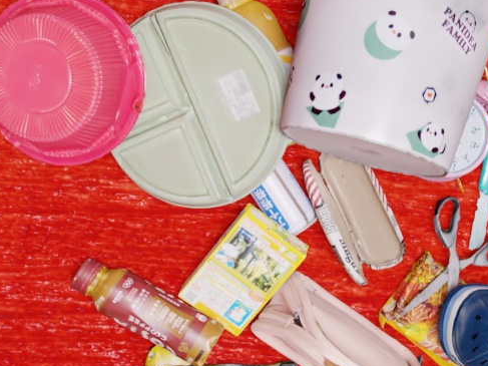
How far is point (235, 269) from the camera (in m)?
1.044
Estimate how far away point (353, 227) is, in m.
1.032
